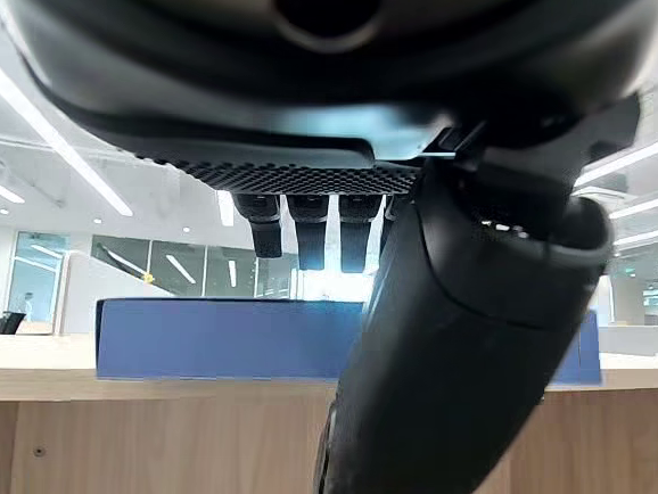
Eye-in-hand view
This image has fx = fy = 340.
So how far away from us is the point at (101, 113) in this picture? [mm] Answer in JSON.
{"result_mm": 57}

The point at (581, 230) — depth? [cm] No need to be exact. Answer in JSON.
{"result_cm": 6}

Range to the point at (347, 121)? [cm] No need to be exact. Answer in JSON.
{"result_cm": 6}

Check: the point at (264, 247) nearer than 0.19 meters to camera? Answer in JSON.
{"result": true}

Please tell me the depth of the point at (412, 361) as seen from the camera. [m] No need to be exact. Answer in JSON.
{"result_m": 0.07}

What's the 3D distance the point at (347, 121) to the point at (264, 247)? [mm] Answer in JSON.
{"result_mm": 95}

